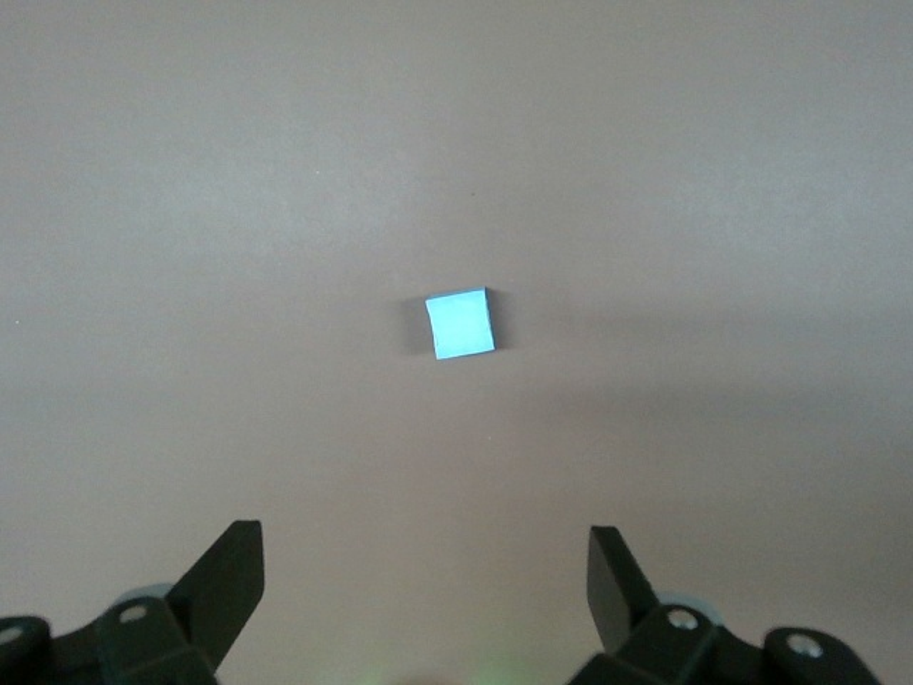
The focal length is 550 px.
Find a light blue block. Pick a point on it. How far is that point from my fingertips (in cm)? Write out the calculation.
Where the fingertips would meet: at (426, 557), depth: about 16.4 cm
Light blue block: at (461, 321), depth: about 56.5 cm
Forward = object depth - fingertip depth = 56.5 - 16.4 = 40.1 cm
Right of the fingertips: about 1.1 cm
Down from the fingertips: about -9.0 cm
Straight-line distance = sqrt(forward^2 + right^2 + down^2) = sqrt(40.1^2 + 1.1^2 + (-9.0)^2) = 41.1 cm
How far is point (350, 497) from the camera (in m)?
0.649
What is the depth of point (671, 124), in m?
0.575
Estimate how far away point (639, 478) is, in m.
0.637
